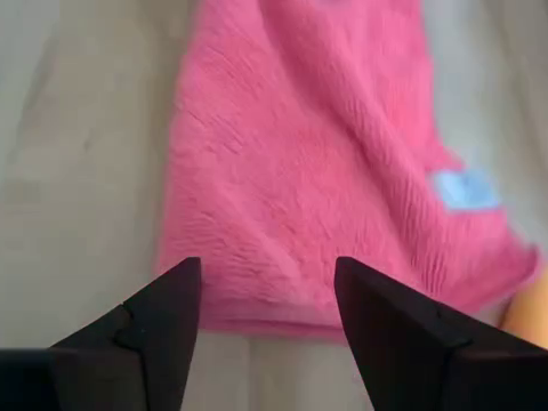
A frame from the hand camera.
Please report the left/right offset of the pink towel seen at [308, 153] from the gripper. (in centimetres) 1.9 to the right
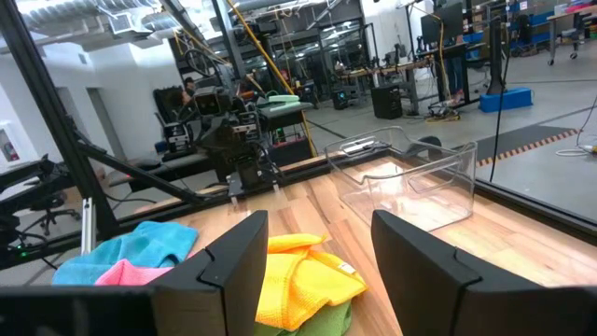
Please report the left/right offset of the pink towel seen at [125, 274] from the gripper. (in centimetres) 17.0 to the left
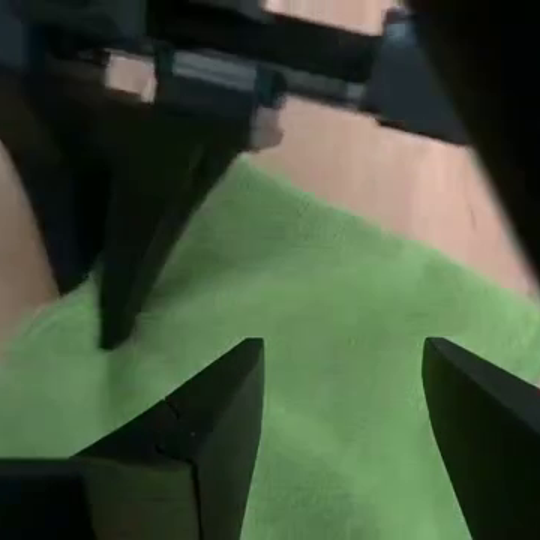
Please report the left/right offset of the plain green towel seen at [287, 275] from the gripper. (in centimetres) 1.8 to the left
